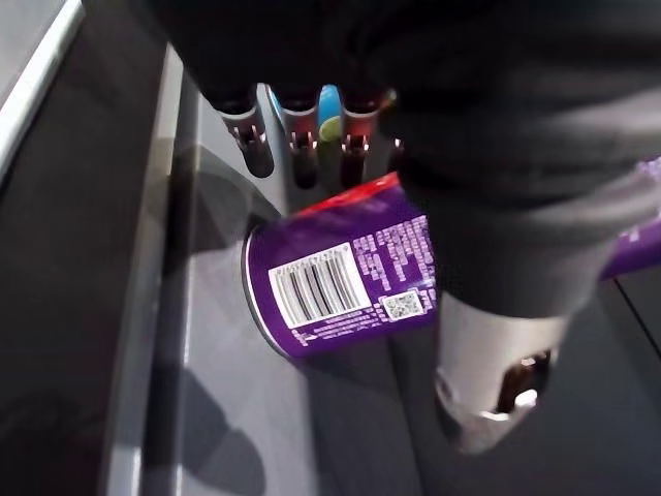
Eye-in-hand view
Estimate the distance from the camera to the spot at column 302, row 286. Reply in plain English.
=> 12.5 centimeters, roughly.
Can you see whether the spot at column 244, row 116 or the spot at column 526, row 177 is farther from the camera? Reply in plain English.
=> The spot at column 244, row 116 is more distant.
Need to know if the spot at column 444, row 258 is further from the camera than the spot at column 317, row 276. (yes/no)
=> no
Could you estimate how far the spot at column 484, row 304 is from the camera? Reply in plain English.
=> 6.2 centimeters, roughly.
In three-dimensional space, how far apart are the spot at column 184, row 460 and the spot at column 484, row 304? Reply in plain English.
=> Best guess: 8.4 centimeters.
